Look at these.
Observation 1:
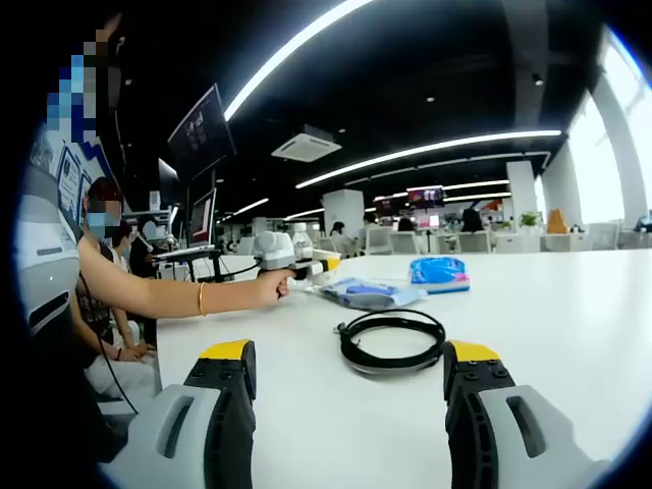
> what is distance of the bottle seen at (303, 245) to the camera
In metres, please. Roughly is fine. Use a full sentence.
The distance between the lens and the bottle seen at (303, 245) is 0.6m.
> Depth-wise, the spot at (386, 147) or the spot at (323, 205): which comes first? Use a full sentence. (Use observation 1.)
Comparing the spot at (386, 147) and the spot at (323, 205), the smaller distance from the camera belongs to the spot at (386, 147).
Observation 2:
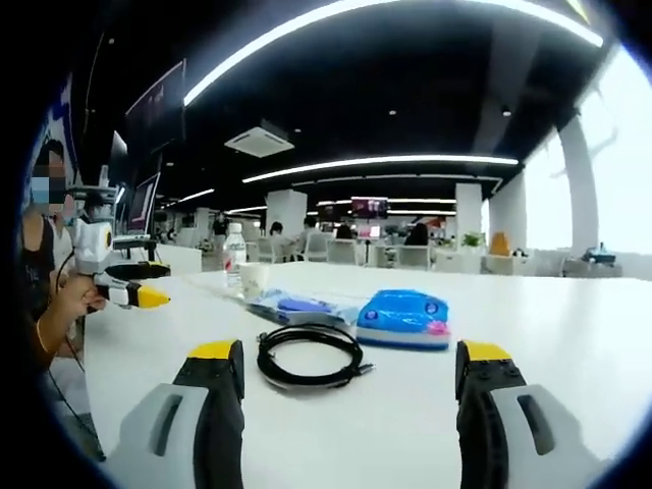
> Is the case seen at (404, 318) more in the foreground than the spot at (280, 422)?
No.
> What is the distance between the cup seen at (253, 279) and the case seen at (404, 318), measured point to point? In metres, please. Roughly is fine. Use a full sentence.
A straight line from the cup seen at (253, 279) to the case seen at (404, 318) would be 0.3m long.
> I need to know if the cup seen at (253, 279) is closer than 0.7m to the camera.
Yes.
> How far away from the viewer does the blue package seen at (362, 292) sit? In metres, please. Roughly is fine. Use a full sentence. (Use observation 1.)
Measured from the camera, the blue package seen at (362, 292) is 0.4m away.
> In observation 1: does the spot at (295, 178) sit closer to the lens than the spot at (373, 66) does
No.
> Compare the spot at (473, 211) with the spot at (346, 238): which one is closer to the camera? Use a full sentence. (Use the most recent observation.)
Between the spot at (473, 211) and the spot at (346, 238), the one more in the foreground is the spot at (346, 238).
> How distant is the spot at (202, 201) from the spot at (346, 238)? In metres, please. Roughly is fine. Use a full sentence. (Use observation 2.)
A string stretched from the spot at (346, 238) to the spot at (202, 201) would measure 4.5m.
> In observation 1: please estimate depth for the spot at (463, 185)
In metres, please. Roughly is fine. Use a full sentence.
The spot at (463, 185) has a depth from the camera of 5.0m.
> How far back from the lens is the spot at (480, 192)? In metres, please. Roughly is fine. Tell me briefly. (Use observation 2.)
The depth of the spot at (480, 192) is 5.0m.
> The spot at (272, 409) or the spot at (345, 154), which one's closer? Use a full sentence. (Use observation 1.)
Looking at the spot at (345, 154) and the spot at (272, 409), what sits nearer the lens is the spot at (272, 409).
